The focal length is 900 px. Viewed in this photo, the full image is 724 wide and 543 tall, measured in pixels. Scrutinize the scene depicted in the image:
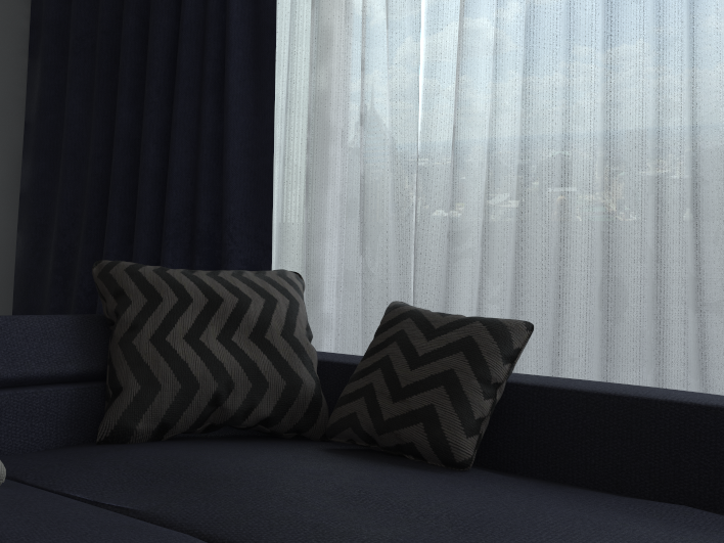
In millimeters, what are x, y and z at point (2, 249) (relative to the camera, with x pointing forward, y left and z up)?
(4194, 1700, 105)

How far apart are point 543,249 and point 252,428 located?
1.07 m

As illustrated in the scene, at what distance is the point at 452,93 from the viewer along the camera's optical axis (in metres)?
3.00

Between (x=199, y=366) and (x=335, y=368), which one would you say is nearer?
(x=199, y=366)

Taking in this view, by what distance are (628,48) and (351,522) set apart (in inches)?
67.8

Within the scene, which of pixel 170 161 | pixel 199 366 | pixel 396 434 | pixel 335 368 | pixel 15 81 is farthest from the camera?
pixel 15 81

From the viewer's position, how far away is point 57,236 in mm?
4026

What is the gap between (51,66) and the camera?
4.12m

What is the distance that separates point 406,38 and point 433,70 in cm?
18

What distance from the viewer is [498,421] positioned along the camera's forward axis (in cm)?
212

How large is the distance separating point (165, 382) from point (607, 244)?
1.30 m

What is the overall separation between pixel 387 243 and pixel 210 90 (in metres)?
1.00

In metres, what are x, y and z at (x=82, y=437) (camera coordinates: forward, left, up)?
(2.15, 0.67, -0.39)

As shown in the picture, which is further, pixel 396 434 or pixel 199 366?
pixel 199 366

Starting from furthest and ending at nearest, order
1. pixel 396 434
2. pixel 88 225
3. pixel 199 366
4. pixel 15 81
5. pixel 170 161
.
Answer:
1. pixel 15 81
2. pixel 88 225
3. pixel 170 161
4. pixel 199 366
5. pixel 396 434

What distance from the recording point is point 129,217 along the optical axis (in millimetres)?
3807

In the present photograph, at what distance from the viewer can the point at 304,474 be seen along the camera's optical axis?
1760 mm

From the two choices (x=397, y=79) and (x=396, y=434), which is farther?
(x=397, y=79)

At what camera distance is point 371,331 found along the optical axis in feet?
10.2

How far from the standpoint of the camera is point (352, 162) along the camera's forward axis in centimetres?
320

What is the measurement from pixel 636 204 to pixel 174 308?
1341 millimetres

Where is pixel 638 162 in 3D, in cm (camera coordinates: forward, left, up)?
(263, -79, 32)

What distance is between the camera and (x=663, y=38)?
2.55 metres
